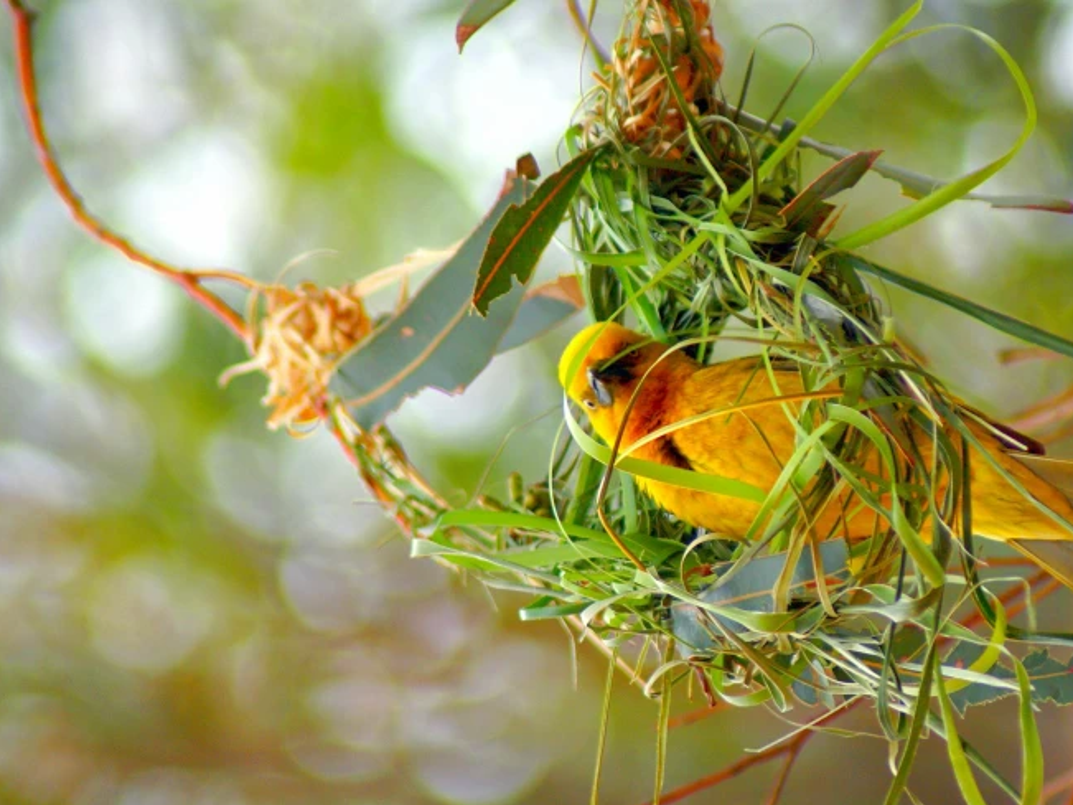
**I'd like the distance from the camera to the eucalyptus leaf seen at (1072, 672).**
Approx. 274mm.

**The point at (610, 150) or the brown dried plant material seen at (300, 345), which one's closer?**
The point at (610, 150).

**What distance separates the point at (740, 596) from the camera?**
Approx. 267mm.

